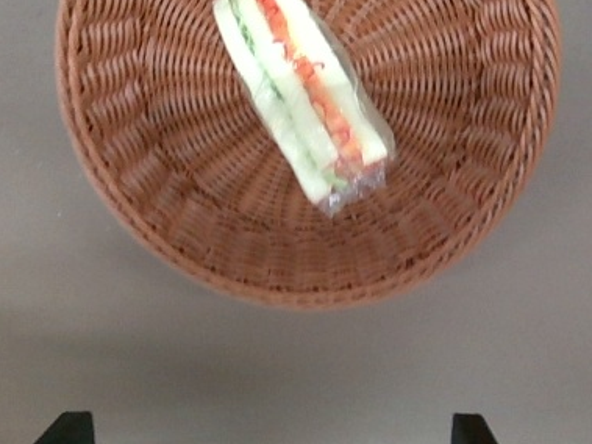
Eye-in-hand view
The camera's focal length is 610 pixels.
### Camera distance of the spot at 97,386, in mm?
509

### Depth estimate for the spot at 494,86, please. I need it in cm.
37.8

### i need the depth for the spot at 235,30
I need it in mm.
343

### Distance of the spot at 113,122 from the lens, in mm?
386

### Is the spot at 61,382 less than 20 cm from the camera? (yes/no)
no

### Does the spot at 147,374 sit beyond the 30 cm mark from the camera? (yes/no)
yes

